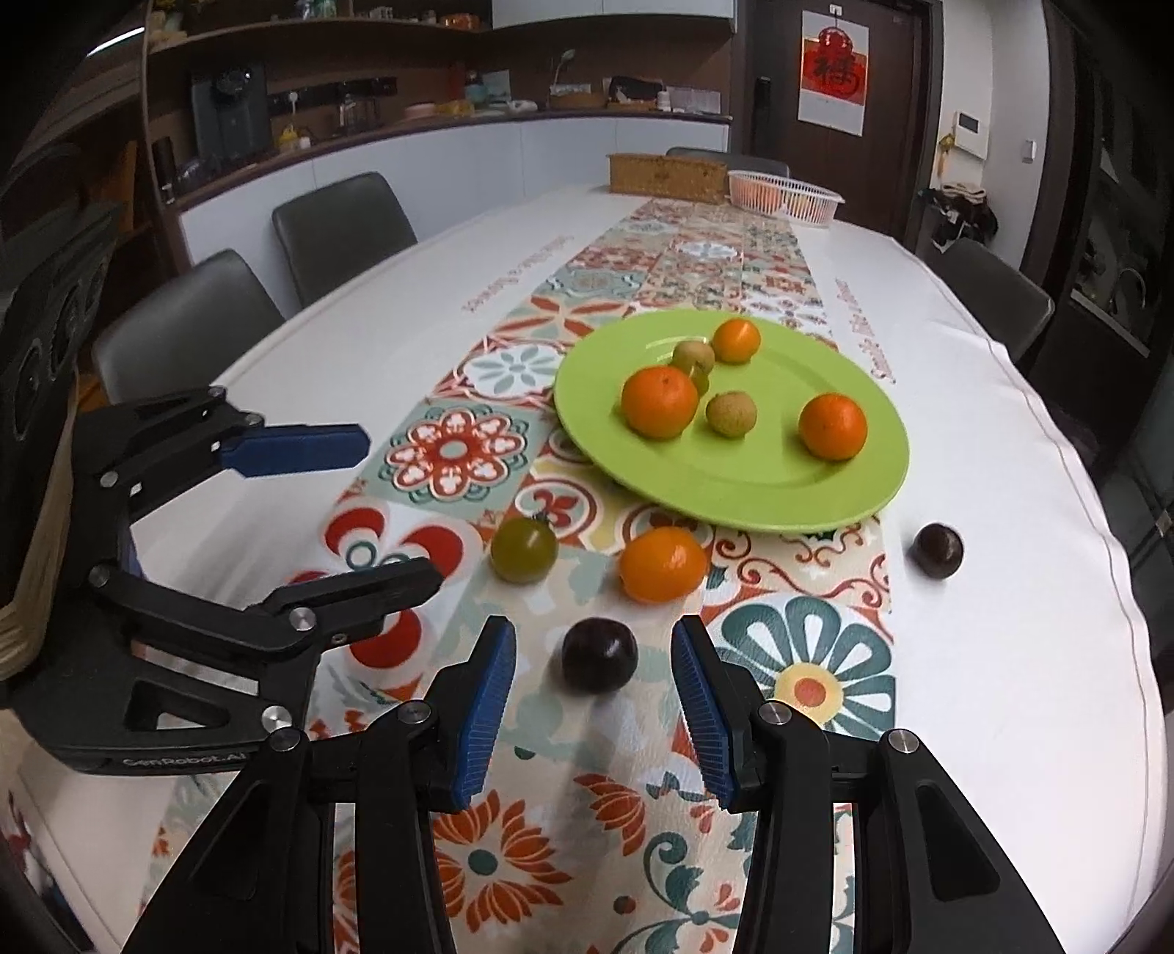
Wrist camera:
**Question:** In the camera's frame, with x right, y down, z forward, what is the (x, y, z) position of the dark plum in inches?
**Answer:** (0.1, 2.0, 5.8)

